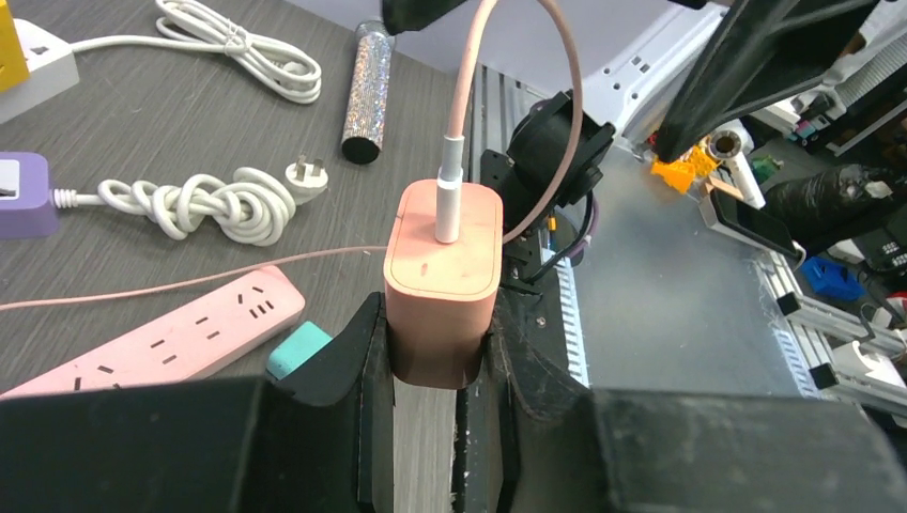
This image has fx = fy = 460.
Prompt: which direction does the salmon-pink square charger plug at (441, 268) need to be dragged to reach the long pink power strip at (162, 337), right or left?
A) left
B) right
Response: A

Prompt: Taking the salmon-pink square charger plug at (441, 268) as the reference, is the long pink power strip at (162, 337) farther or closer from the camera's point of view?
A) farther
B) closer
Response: A

